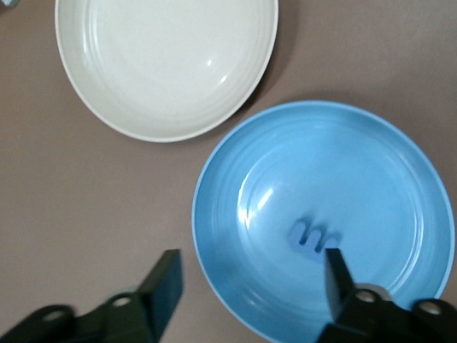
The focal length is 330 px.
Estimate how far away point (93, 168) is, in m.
0.330
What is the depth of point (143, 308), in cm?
11.1
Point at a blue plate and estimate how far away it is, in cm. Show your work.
Pixel: (310, 176)
Edges: (199, 257), (437, 173)
Size in pixels = √((437 − 199)² + (257 − 173)²) = 252 px
Actual size ≈ 19.5 cm
Depth = focal length × actual size ÷ size in pixels = 330 × 19.5 ÷ 252 = 25.5 cm
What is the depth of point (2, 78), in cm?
34.7
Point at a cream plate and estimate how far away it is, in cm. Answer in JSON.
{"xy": [166, 15], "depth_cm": 28.8}
